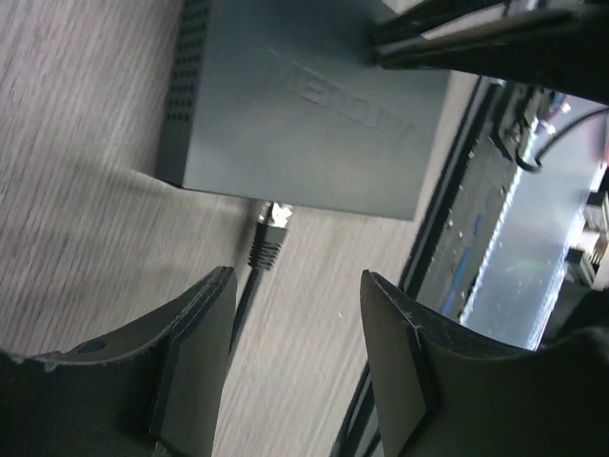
What's the range from the camera to the spot at pixel [189, 379]? Use centimeters. Answer in JSON.
=> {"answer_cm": 9.0}
What's the spatial distance between the spot at pixel [584, 249] and the spot at pixel [243, 403]? Use centimeters. Answer in JSON.
=> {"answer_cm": 74.9}
Which one is closer to the lens, the spot at pixel [243, 403] or the spot at pixel [320, 32], in this image? Answer in JSON.
=> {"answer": "spot at pixel [320, 32]"}
Tell me the distance between the spot at pixel [426, 66] and the spot at pixel [320, 32]. Use centimeters. Answer in JSON.
=> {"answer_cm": 4.6}
Please report the distance between the lens and the spot at pixel [304, 184]. Use centimeters. Answer in JSON.
=> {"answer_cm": 16.5}
Less than 30 cm between the lens and the spot at pixel [426, 66]? Answer in JSON.
=> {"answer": true}
camera to the spot at pixel [210, 156] distance pls
Use centimeters. Answer in JSON.
=> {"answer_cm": 13.2}
